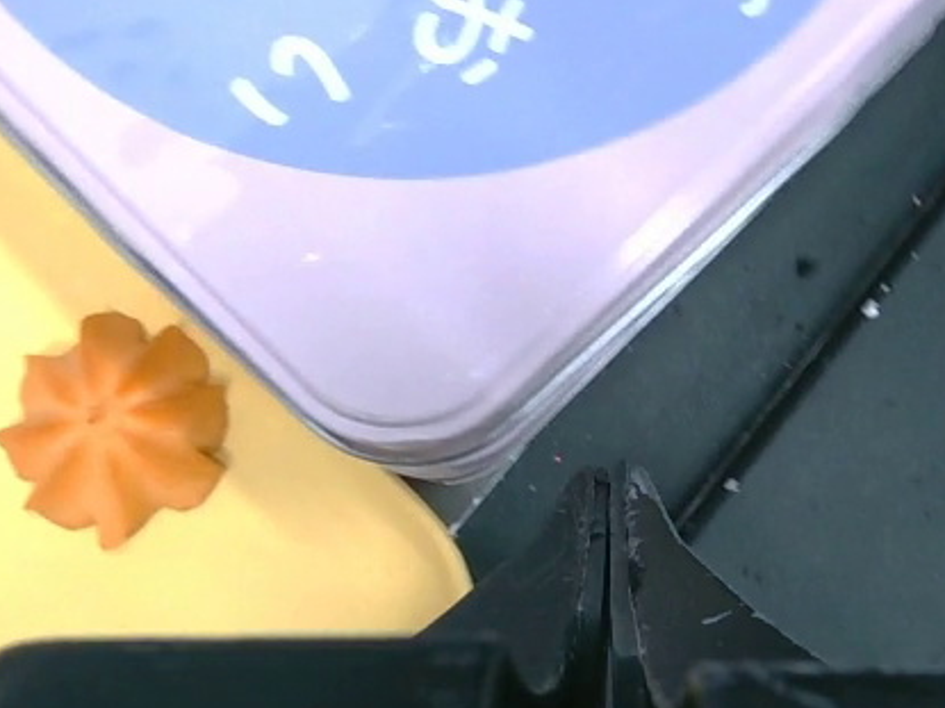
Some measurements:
> how far left-right is the orange flower-shaped cookie relative to the hand
For the orange flower-shaped cookie: 0.094 metres left.
> From the fingertips, how far forward (along the gripper axis) is the yellow plastic tray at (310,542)?
That'd be 0.008 metres.
> i need the depth for the lid at (422,99)
Looks like 0.133 metres.
> Tell me which way, left or right, the TCP should go for the yellow plastic tray.
The answer is left.
